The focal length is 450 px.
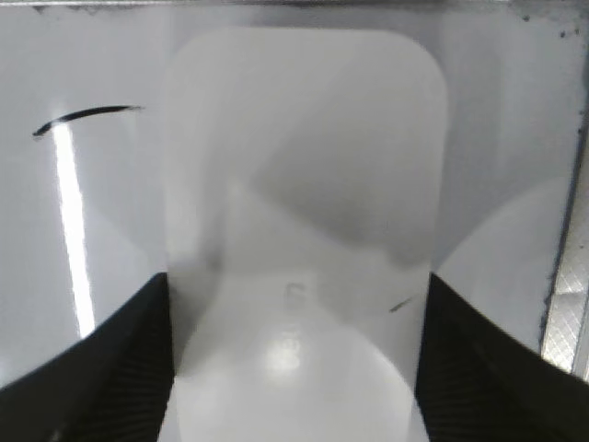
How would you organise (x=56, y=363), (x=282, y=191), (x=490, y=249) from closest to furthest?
(x=56, y=363) < (x=282, y=191) < (x=490, y=249)

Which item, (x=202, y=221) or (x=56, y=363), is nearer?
(x=56, y=363)

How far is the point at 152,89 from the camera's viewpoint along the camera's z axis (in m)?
0.116

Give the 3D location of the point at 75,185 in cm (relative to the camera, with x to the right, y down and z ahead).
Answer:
(-6.2, -0.5, 12.8)

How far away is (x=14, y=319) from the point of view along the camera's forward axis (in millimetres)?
144

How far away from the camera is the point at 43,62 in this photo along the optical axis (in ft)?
0.382

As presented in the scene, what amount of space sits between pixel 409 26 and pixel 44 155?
0.333 feet

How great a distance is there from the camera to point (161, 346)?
98 mm

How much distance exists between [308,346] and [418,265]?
0.034m

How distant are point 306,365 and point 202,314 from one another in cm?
2.9

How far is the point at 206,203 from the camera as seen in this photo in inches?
3.95

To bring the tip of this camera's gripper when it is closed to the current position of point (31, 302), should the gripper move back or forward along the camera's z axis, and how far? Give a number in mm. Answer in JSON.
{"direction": "forward", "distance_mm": 21}

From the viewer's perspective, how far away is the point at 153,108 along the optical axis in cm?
11.8

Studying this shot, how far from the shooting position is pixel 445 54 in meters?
0.106

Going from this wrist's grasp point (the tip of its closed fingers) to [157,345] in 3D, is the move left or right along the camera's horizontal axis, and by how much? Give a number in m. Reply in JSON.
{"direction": "left", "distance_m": 0.028}

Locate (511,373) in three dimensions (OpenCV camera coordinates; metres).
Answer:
(0.034, 0.027, 0.073)

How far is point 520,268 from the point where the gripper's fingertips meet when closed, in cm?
6.1

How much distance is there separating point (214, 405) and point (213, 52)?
8.8cm

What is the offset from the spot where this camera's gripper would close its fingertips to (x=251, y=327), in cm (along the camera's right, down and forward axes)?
(-1.0, 0.5, -0.9)

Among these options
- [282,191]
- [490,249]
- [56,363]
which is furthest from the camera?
[490,249]

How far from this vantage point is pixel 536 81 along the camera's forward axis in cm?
10.6

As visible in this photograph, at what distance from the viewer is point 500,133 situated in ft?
0.362

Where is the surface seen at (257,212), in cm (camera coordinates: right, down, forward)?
(-0.9, 0.2, 10.0)

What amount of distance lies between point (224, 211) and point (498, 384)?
6.2 centimetres

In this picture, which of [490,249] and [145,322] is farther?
[490,249]

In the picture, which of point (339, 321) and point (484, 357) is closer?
point (484, 357)

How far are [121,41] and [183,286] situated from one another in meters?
0.062
